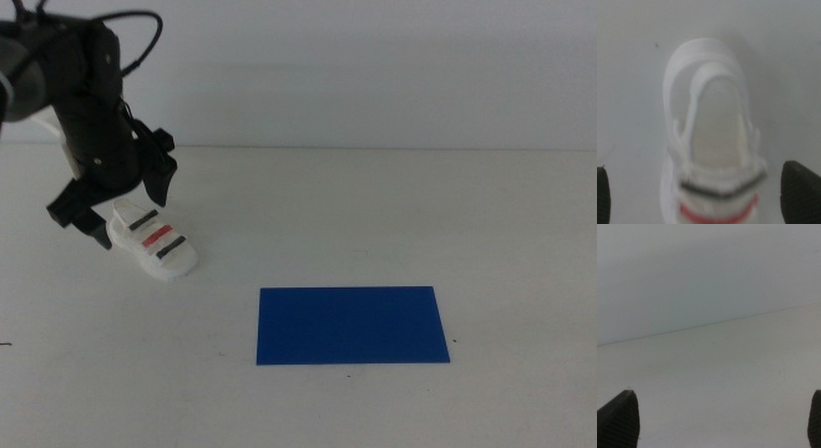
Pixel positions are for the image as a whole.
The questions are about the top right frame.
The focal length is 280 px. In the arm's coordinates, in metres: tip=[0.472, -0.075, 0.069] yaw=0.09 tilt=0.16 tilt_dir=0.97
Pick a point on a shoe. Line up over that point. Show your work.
Shoe: at (713, 124)
Where the gripper would land: (685, 137)
Gap right in the image ≈ 0.017 m
Gap up in the image ≈ 0.007 m
Image right, in the arm's axes = (cos(yaw), sin(yaw)) = (cos(0.09), sin(0.09)) = (0.996, 0.090)
Image up, in the arm's axes = (-sin(yaw), cos(yaw)) = (-0.090, 0.996)
Move = gap right · image right + gap up · image up = 0.017 · (0.996, 0.090) + 0.007 · (-0.090, 0.996) = (0.016, 0.009) m
Goal = tip + move = (0.472, -0.075) + (0.016, 0.009) = (0.488, -0.066) m
Distance to move = √(0.016² + 0.009²) = 0.018 m
Already lined up (within 0.02 m)? 0.018 < 0.02, so yes
